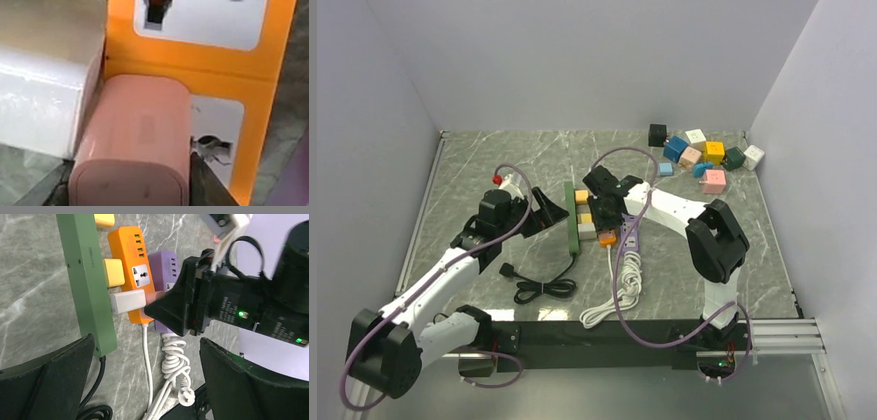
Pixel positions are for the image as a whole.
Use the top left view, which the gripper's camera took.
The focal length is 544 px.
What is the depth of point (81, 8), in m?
0.163
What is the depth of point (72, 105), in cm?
13.3
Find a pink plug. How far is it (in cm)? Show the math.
Location: (130, 184)
Edges: (69, 184), (188, 188)
Size in pixels = √((188 - 69)² + (188 - 184)²) = 119 px
Actual size ≈ 2.6 cm
Distance = focal length · actual size / size in pixels = 544 · 2.6 / 119 = 11.9 cm
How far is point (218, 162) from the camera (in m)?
0.163
